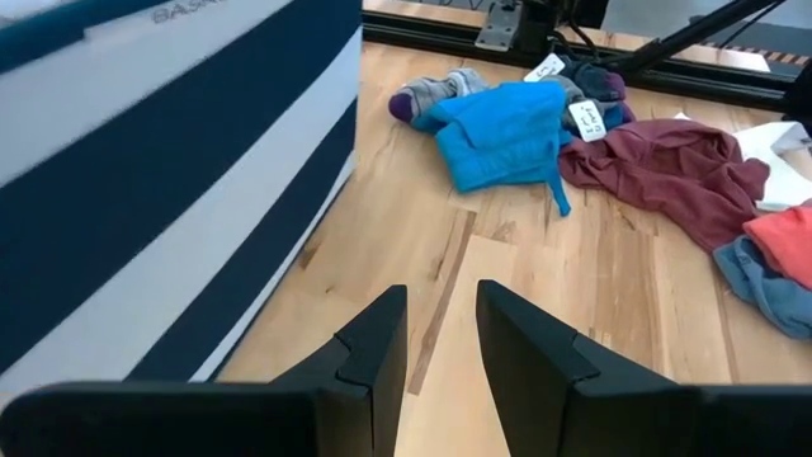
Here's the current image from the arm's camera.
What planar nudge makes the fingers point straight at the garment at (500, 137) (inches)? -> Right by 3.3 inches, up by 0.1 inches.
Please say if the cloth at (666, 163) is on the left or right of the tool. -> Right.
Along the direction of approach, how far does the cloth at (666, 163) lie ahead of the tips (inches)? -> 13.1 inches.
